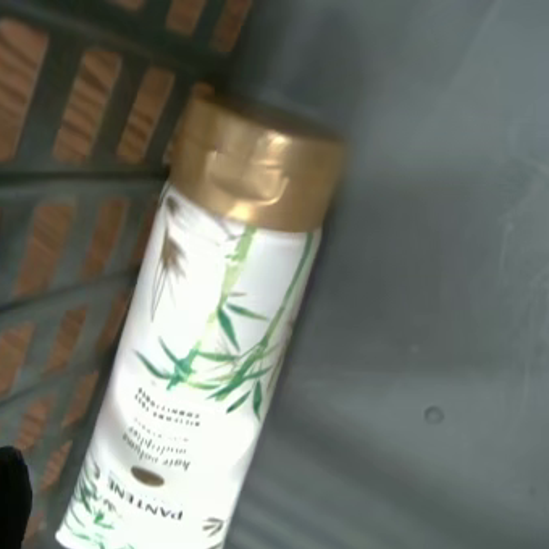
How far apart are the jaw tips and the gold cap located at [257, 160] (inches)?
Looks like 3.2 inches.
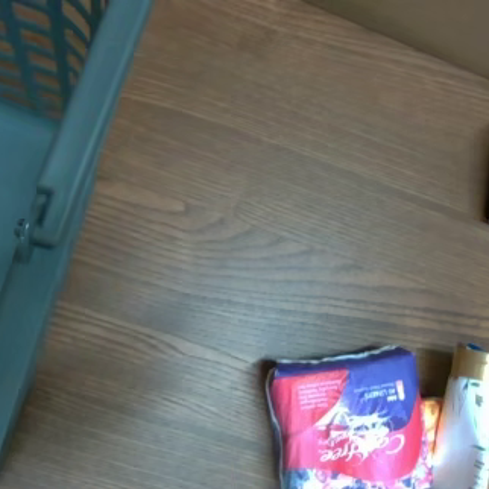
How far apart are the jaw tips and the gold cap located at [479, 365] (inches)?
Looks like 15.9 inches.
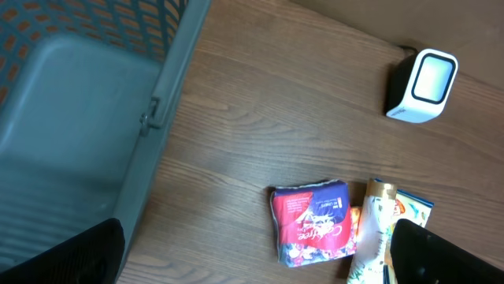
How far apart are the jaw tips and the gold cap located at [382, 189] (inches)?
Looks like 15.9 inches.
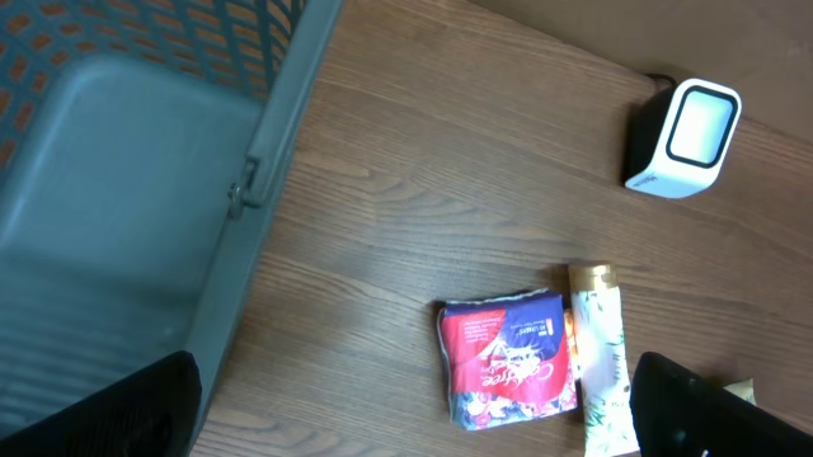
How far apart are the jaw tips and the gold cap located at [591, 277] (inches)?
Looks like 15.6 inches.
